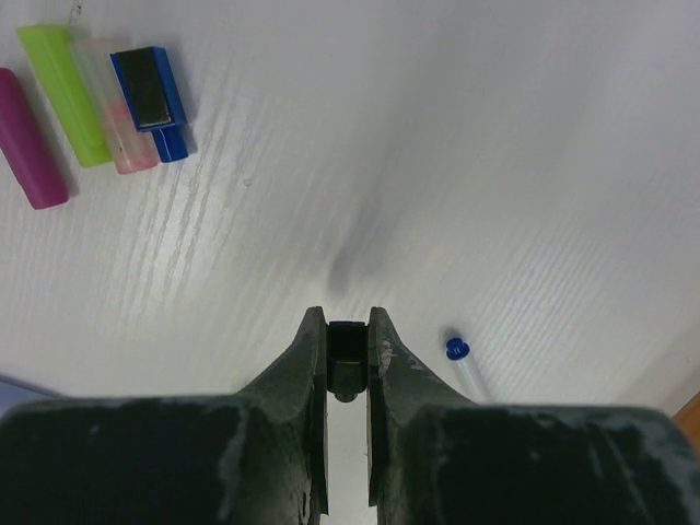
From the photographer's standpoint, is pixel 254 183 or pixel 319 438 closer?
pixel 319 438

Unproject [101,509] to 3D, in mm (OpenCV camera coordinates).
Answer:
(-18, 17, 29)

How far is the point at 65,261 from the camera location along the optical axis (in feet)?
0.506

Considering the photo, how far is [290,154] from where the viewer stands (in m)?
0.145

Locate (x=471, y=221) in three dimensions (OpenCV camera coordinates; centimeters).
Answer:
(4.3, -1.5, 15.7)

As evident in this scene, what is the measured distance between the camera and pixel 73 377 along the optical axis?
0.568 feet

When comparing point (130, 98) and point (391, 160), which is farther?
point (391, 160)

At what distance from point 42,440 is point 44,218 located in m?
0.147

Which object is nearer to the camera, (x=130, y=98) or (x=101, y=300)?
(x=130, y=98)

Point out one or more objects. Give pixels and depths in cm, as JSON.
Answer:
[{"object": "blue-ended pen", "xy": [465, 366], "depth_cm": 17.5}, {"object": "small black cap", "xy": [348, 361], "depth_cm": 13.3}]

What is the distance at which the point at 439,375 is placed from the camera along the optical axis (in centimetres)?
18.3

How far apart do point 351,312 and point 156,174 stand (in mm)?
86

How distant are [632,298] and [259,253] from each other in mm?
151

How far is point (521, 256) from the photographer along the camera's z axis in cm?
16.4

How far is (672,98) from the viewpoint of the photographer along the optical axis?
14.4 cm

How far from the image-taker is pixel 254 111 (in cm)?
13.9

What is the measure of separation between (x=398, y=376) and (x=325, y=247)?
80 millimetres

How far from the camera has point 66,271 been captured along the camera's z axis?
0.511 ft
